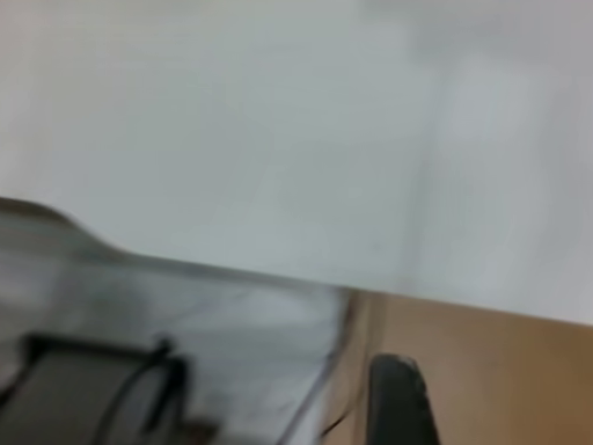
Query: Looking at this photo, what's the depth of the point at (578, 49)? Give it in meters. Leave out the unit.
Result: 0.33
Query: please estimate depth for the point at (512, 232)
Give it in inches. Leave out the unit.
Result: 15
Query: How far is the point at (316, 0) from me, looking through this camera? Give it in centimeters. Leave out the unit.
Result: 33
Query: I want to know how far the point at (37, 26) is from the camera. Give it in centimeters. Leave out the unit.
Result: 35
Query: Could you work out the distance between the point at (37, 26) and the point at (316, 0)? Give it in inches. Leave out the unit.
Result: 6
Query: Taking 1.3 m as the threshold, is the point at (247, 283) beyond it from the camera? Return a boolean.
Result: false
